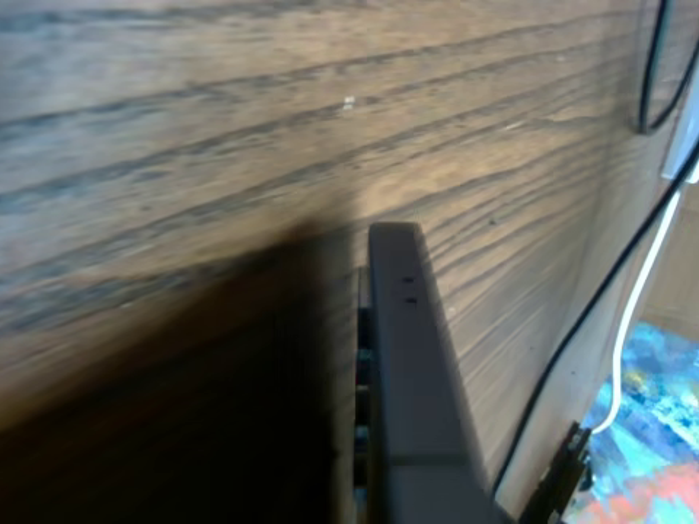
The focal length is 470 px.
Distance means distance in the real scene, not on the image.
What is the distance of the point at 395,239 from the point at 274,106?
3.2 cm

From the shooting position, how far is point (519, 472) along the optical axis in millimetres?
322

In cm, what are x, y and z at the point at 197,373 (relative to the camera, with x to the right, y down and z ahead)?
(-2.2, 1.6, 6.8)

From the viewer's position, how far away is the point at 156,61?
0.050m

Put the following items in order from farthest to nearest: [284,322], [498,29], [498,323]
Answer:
[498,323] > [498,29] > [284,322]

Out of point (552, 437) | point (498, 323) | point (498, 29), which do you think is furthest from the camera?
point (552, 437)

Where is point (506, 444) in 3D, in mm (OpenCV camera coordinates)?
(86, 101, 256)

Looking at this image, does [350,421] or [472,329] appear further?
[472,329]

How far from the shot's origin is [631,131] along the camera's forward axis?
239 millimetres

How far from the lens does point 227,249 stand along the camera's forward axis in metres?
0.065

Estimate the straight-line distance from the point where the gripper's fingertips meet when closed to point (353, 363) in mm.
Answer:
14

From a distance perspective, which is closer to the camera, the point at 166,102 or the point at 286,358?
the point at 166,102

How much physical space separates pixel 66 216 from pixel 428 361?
4.3cm

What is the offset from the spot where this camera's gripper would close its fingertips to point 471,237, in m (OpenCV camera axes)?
(0.030, -0.040, 0.031)

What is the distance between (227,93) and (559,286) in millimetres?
210

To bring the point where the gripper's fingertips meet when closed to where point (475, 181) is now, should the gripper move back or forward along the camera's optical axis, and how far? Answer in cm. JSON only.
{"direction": "forward", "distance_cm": 2.2}

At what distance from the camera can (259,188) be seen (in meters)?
0.066

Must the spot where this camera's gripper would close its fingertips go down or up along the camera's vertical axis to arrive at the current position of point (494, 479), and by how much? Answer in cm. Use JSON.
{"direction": "down", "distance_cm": 8.9}

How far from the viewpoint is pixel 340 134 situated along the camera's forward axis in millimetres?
74

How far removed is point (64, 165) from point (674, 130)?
17.18 inches

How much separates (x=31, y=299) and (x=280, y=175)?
33 millimetres

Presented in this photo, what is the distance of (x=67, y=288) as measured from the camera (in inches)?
1.99

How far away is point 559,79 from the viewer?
137mm

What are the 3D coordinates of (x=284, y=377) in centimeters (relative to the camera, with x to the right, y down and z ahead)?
(-1.1, 2.0, 8.4)

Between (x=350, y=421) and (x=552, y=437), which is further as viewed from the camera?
(x=552, y=437)

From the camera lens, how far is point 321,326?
0.287 ft
